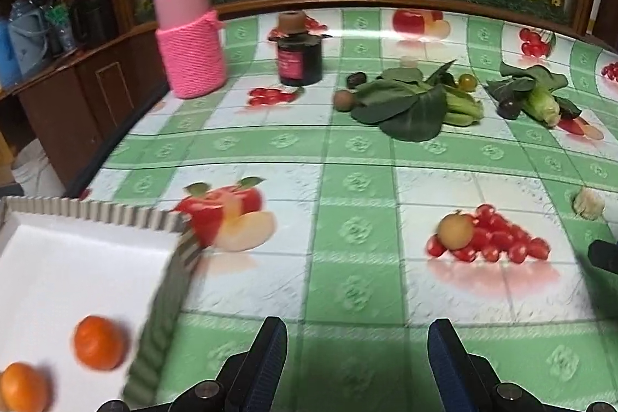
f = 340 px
[request] If the pink knit-covered jar located at 190,32 were picked up and set down at the pale chunk, which way would it have moved across the image: left or right?
[reply] right
[request] Which direction, right or left, gets the dark jar located at 300,57 over to the pink knit-covered jar located at 190,32?
[reply] left
[request] Benchmarked against the dark jar located at 300,57, is the small brown round fruit located at 457,230 farther or closer from the viewer's standpoint?
[reply] closer
[request] quick one: does the small brown round fruit located at 457,230 move right or left to get to the pink knit-covered jar located at 190,32?
[reply] left
[request] In the image, should the pink knit-covered jar located at 190,32 move up or down to reach the pale chunk?
[reply] down
